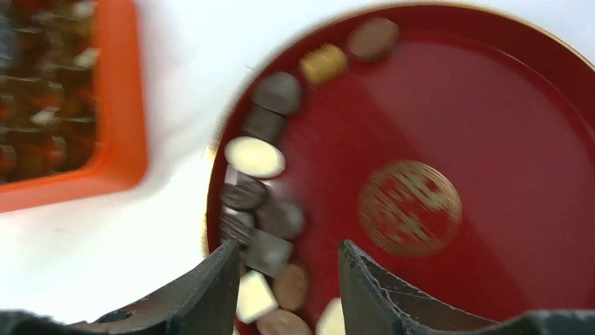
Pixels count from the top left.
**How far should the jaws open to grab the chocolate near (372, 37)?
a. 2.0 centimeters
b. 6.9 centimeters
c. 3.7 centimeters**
c. 3.7 centimeters

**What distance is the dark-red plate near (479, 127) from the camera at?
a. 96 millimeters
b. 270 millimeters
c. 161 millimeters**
b. 270 millimeters

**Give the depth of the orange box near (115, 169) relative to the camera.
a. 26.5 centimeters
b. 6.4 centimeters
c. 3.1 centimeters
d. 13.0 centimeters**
a. 26.5 centimeters

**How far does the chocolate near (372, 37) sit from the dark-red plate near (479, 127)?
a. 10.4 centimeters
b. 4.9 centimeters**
a. 10.4 centimeters

